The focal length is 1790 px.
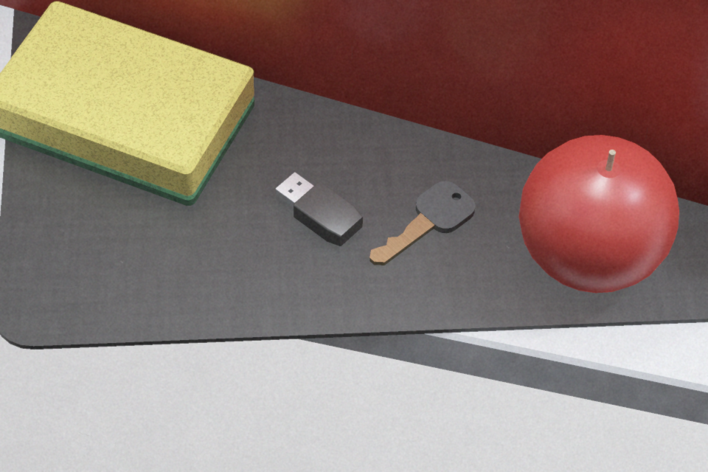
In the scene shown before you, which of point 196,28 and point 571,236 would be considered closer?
point 571,236

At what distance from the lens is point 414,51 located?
739 millimetres

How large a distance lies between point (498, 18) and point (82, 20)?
187 millimetres

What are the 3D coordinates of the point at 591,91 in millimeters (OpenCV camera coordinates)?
(96, -58, 722)

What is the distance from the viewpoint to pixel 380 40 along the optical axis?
2.431 ft

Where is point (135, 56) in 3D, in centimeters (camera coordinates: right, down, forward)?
(-9.3, -7.6, 76.1)

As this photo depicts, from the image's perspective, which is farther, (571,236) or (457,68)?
(457,68)

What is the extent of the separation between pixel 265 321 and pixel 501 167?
127 millimetres

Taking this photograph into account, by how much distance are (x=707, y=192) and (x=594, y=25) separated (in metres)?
0.099

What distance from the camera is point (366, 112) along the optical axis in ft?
2.551

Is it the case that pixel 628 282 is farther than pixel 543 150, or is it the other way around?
pixel 543 150

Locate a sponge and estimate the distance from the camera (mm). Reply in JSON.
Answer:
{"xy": [123, 102], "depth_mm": 746}

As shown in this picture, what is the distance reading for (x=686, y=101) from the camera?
0.707 metres

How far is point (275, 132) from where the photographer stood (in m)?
0.770

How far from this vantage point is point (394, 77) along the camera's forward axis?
0.756m

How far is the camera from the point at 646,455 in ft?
5.426

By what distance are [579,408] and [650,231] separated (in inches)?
39.92

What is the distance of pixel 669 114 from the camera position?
716mm

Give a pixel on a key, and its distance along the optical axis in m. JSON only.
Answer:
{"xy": [429, 218], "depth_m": 0.740}
